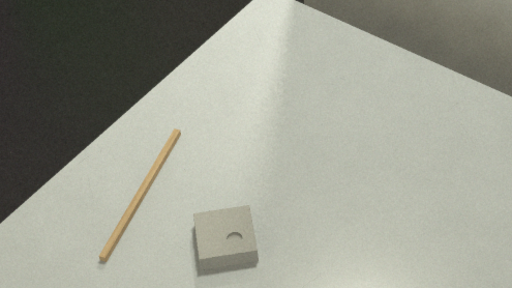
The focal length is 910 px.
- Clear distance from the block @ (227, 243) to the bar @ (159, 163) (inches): 3.0
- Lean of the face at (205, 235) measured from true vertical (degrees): 90
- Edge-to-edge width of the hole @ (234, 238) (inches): 0.7
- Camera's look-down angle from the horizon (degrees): 48
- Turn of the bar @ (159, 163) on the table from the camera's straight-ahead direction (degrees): 26
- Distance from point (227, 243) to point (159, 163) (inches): 6.4
